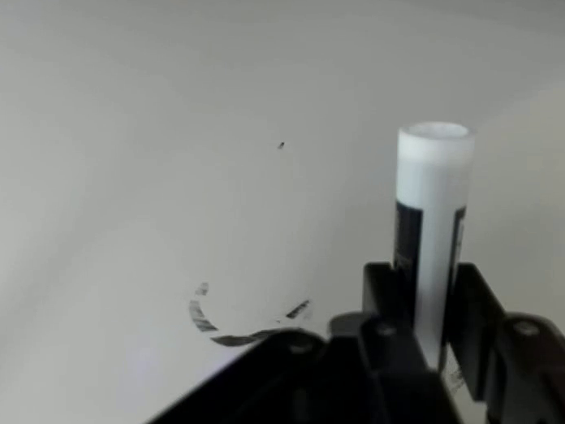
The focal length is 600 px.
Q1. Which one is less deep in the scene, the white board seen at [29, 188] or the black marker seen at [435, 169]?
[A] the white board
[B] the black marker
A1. B

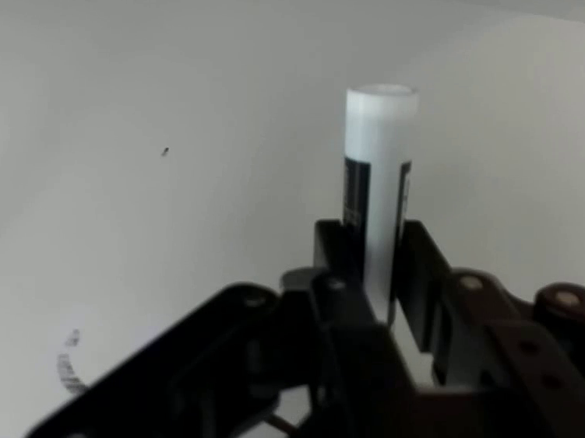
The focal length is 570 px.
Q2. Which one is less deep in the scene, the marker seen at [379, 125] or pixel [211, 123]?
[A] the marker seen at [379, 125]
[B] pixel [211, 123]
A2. A

